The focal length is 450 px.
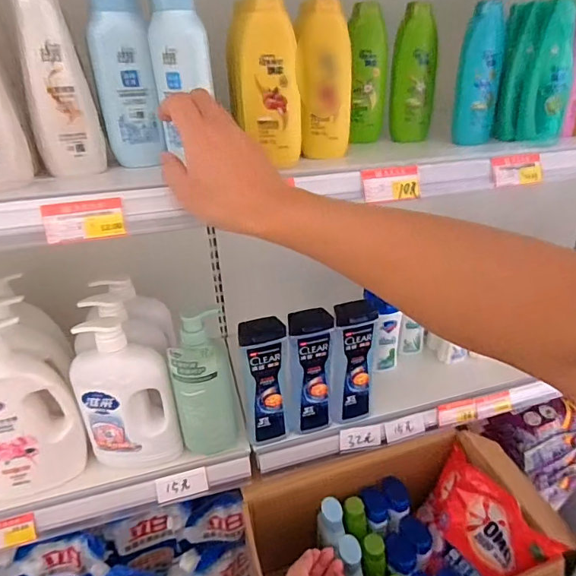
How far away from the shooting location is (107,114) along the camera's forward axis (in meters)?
0.480

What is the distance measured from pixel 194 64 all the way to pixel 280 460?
547 mm

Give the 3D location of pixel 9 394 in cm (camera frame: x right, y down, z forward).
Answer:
(-33.9, 13.0, 57.2)

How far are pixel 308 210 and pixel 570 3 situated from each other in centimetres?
42.9

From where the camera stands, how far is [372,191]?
497mm

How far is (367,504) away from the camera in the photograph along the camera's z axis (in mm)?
708

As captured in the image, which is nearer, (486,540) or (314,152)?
(314,152)

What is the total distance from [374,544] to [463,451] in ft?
0.707

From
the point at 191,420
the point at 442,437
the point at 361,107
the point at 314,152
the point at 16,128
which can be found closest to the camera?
the point at 16,128

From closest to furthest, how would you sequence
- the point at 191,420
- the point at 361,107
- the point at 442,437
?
the point at 361,107
the point at 191,420
the point at 442,437

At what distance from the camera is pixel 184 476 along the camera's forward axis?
0.659 m

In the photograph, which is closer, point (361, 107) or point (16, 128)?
point (16, 128)

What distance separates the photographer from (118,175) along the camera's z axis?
0.496 meters

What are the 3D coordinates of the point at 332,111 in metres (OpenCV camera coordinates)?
(0.052, -0.201, 0.503)

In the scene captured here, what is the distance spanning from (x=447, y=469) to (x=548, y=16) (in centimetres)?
66.5

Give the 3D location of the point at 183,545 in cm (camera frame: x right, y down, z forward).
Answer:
(-20.4, 50.7, 90.2)

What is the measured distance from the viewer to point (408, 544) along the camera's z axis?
2.107 feet

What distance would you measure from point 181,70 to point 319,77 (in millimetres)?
149

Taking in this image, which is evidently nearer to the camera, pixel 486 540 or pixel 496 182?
pixel 496 182

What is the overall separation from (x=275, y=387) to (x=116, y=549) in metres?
0.541

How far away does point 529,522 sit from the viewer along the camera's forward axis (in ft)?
1.921

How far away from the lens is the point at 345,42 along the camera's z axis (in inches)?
18.59

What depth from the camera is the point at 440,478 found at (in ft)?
2.419
